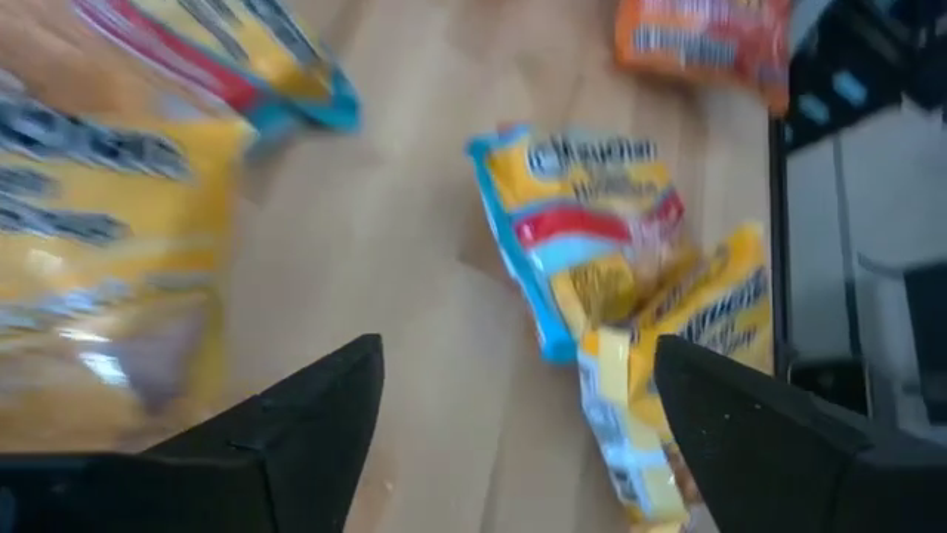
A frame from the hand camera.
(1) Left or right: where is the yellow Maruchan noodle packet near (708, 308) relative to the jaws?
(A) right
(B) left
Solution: A
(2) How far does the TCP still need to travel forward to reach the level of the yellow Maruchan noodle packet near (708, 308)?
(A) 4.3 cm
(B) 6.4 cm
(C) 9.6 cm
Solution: C
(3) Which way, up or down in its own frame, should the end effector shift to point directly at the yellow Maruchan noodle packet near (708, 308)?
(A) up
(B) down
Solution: B
